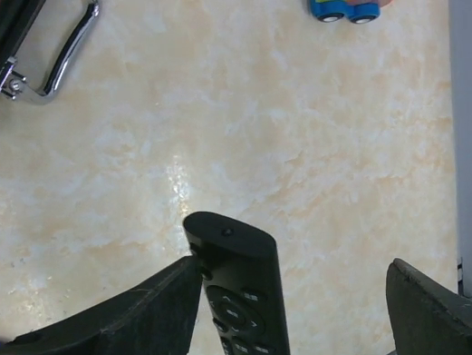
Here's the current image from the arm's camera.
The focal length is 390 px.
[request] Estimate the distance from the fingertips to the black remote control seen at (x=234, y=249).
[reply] 2.5 centimeters
